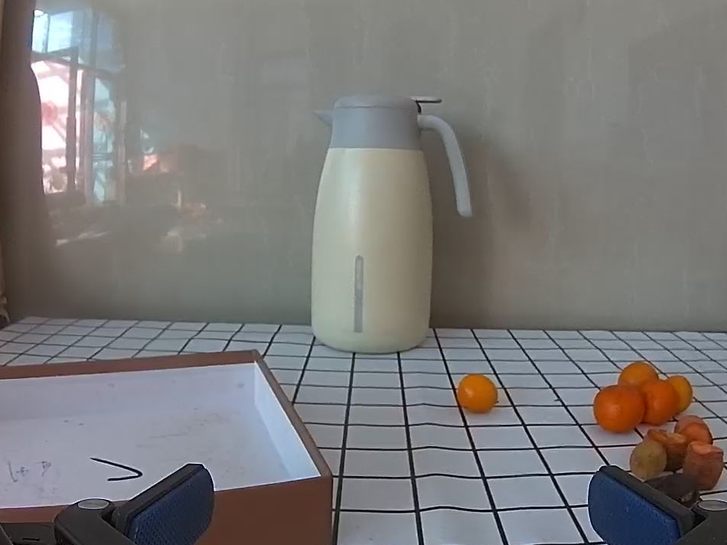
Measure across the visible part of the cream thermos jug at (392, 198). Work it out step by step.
True size: about 26.8 cm
Edge pixels: (388, 351), (395, 96)
Size in the image = sqrt((395 - 388)^2 + (351 - 96)^2) = 255 px
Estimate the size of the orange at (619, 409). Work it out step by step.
True size: about 3.7 cm
Edge pixels: (619, 385), (619, 432)
Size in the image = 432 - 385 = 47 px
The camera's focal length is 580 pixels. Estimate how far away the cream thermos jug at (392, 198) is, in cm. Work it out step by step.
Distance from the camera = focal length * true size / size in the image = 580 * 26.8 / 255 = 61.0 cm
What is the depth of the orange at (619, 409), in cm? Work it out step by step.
Distance from the camera = focal length * true size / size in the image = 580 * 3.7 / 47 = 45.7 cm
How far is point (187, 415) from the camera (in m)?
0.427
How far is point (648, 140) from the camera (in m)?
0.702
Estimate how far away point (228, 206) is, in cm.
70.4
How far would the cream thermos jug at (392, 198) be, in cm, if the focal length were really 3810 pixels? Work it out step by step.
Distance from the camera = focal length * true size / size in the image = 3810 * 26.8 / 255 = 400.4 cm
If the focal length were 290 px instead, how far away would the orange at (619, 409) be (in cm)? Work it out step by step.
Distance from the camera = focal length * true size / size in the image = 290 * 3.7 / 47 = 22.8 cm
